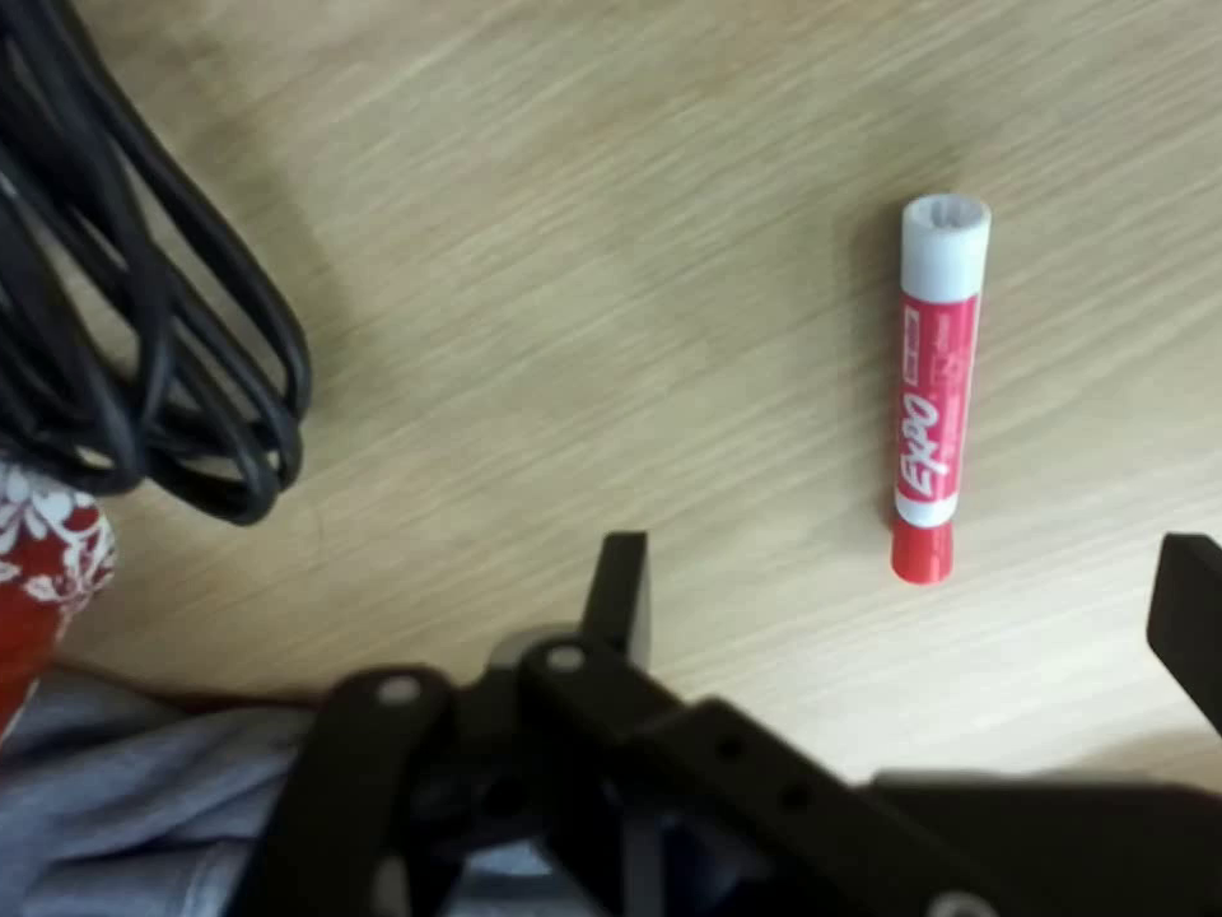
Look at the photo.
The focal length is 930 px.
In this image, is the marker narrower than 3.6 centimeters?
Yes.
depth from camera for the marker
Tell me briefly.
About 21.8 centimeters.
